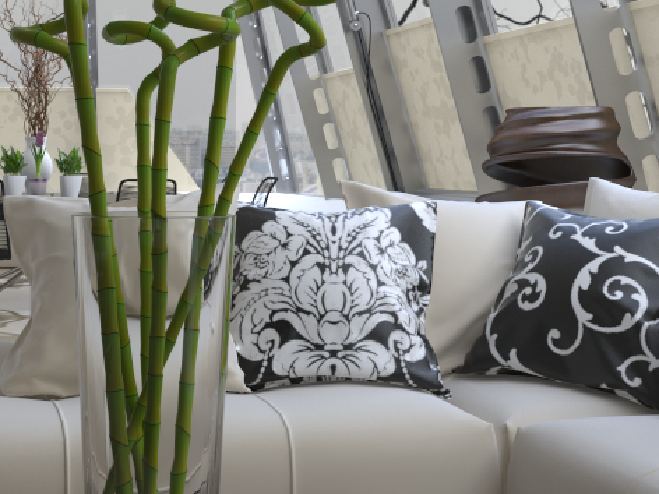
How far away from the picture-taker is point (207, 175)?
5.06 feet

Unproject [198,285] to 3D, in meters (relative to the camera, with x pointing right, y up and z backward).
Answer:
(-0.15, -0.04, -1.44)

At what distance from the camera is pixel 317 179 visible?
11.0 m

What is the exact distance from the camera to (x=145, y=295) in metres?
1.42

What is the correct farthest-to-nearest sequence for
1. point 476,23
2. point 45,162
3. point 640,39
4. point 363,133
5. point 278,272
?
point 363,133 → point 45,162 → point 476,23 → point 640,39 → point 278,272

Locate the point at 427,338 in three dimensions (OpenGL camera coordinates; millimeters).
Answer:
(243, -226, -3149)

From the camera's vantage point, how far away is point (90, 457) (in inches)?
58.0

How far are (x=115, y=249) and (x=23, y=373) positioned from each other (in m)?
1.48

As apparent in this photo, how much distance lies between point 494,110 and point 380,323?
4.47 metres

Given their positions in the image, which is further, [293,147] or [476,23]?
[293,147]

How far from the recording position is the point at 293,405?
107 inches

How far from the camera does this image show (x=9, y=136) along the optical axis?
1166cm

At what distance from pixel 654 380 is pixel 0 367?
5.14 ft

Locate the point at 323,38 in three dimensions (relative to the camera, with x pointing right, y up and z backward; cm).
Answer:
(-1, 24, -142)

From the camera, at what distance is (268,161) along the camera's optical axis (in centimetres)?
1171

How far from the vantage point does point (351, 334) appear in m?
2.91

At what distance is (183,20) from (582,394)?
1825 millimetres

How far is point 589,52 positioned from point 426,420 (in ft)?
10.8

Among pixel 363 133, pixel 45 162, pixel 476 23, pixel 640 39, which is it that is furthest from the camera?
pixel 363 133

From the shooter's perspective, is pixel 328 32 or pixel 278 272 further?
pixel 328 32

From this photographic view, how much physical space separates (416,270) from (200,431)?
1.68 meters

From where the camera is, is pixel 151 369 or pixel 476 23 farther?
pixel 476 23

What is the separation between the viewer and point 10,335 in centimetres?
710
